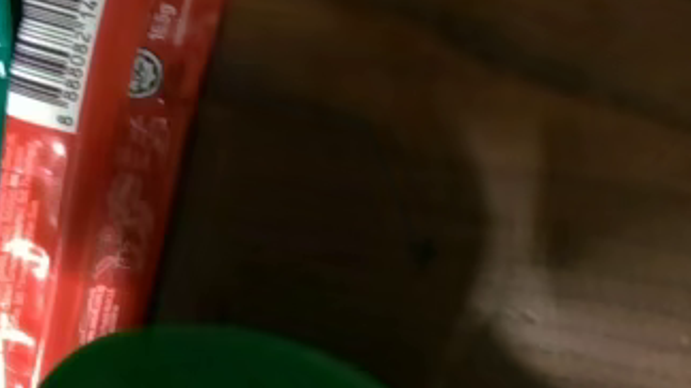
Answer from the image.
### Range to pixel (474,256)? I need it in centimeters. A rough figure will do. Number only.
12

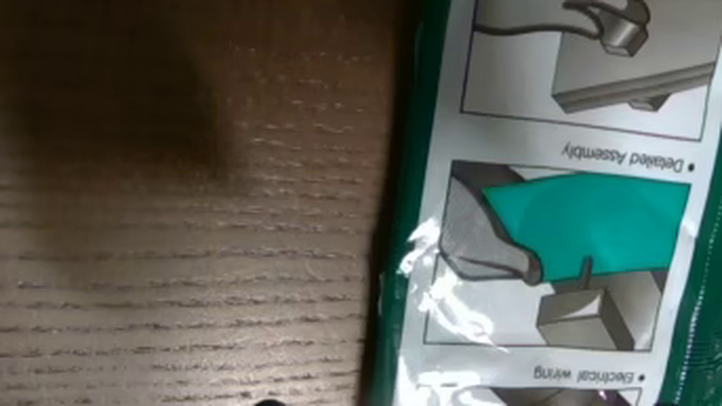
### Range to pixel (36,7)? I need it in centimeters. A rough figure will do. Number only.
12

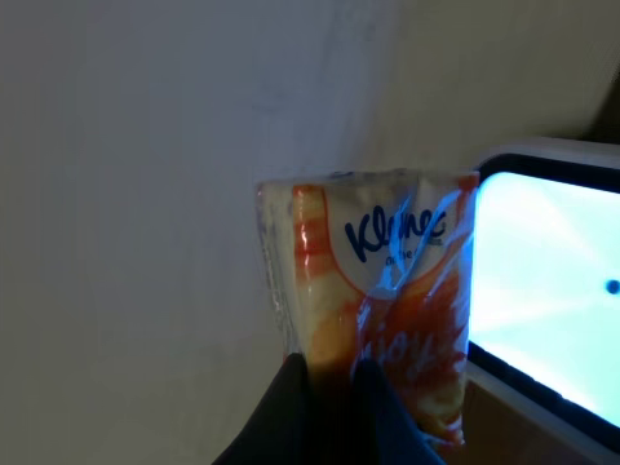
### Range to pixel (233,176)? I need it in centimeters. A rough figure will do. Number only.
19

